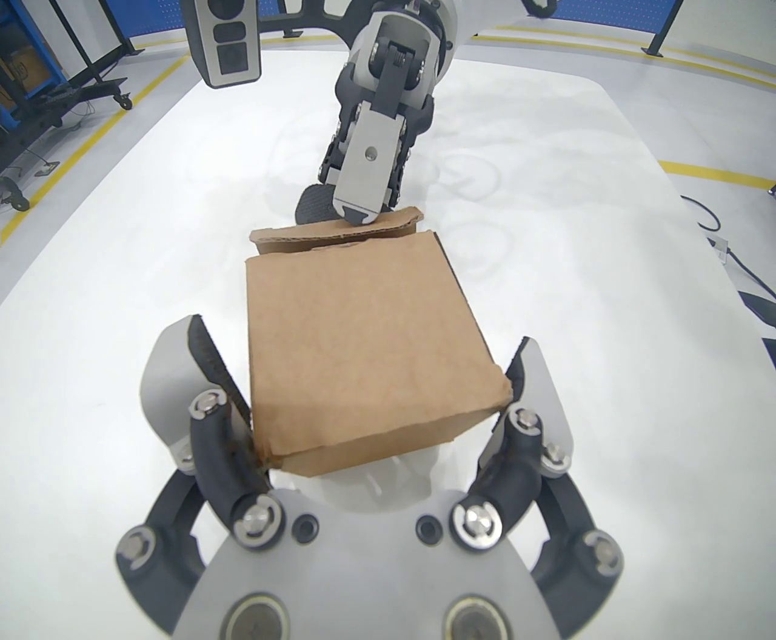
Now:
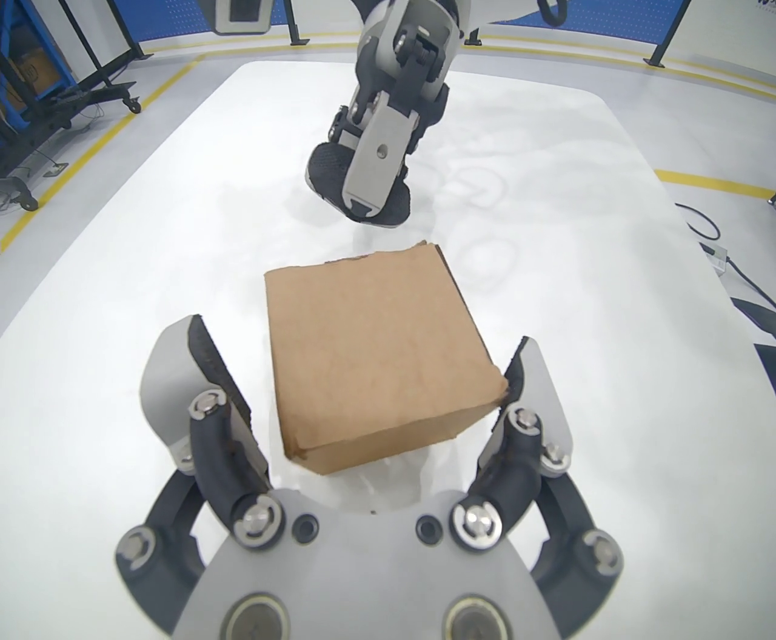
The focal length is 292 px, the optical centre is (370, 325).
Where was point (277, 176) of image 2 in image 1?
[266, 169]
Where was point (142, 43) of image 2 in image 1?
[133, 39]
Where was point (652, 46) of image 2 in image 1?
[650, 35]
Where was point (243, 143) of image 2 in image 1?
[231, 136]
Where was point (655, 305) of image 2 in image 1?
[655, 296]
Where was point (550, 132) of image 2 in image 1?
[546, 120]
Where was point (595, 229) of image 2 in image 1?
[593, 219]
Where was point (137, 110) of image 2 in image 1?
[128, 106]
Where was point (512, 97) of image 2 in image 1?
[507, 86]
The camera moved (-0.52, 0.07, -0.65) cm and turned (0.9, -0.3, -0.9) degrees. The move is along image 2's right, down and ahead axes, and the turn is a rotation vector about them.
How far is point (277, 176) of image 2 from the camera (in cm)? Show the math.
Match in image 1: (266, 169)
Lens distortion: small
With the camera's turn undone = (266, 169) rotated by (-0.9, 0.3, 0.9) degrees = (271, 174)
Parallax in x = 271 - 277 = -6 px, too small to triangulate
Depth ≈ 30.0 cm
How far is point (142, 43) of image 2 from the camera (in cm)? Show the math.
Match in image 1: (133, 39)
Lens distortion: too large to triangulate
Depth ≈ 240.0 cm
